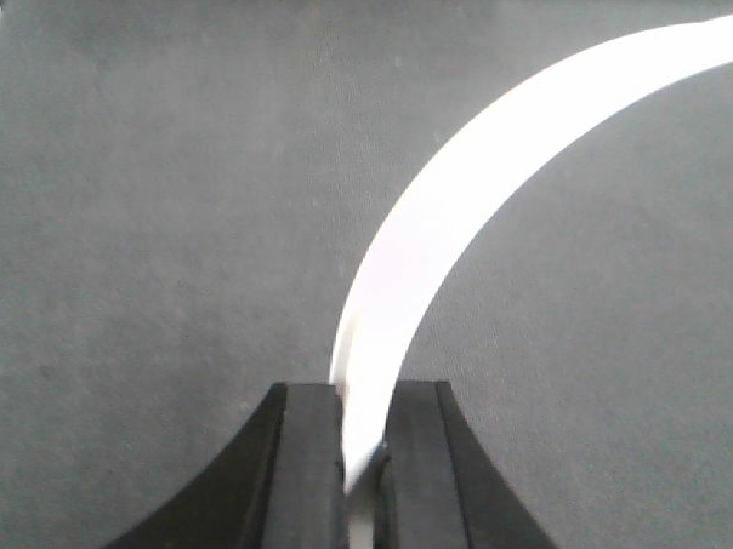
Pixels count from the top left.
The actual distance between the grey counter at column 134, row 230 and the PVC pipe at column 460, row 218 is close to 42.4 cm.
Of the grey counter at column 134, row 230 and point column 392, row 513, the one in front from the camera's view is point column 392, row 513.
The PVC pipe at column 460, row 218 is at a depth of 9.6 cm.
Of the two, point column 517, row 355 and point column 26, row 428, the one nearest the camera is point column 26, row 428.
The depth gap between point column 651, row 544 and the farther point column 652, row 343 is 9.0 cm.
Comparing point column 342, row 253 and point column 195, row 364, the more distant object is point column 342, row 253.
